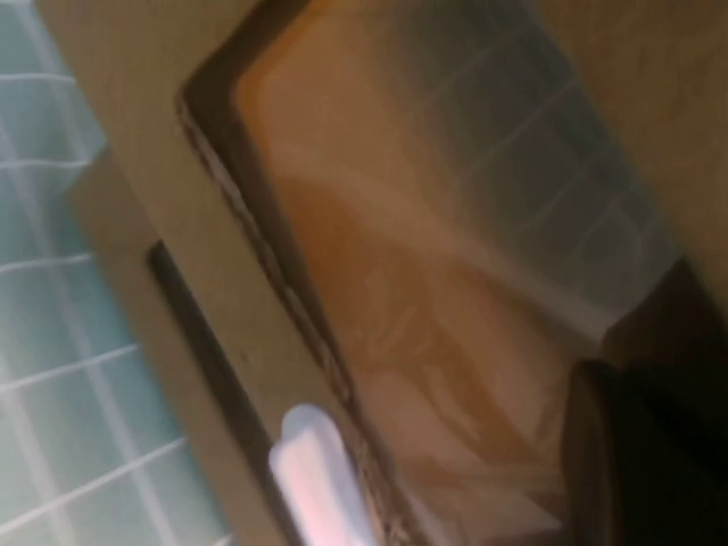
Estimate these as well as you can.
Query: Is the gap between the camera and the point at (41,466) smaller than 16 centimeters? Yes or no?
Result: No
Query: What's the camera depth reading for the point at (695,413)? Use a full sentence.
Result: From where the picture was taken, the point at (695,413) is about 9.8 centimeters away.
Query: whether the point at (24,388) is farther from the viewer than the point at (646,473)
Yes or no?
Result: Yes
